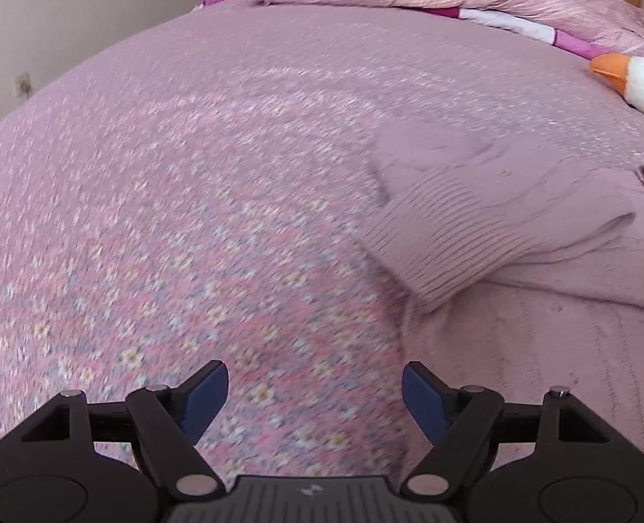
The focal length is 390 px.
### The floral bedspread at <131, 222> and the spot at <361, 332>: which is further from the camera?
The farther one is the floral bedspread at <131, 222>.

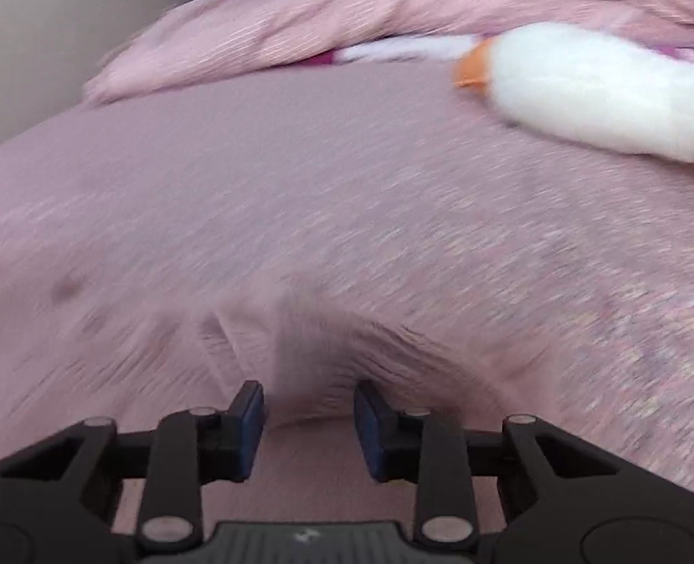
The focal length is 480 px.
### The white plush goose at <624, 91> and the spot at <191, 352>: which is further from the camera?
The farther one is the white plush goose at <624, 91>.

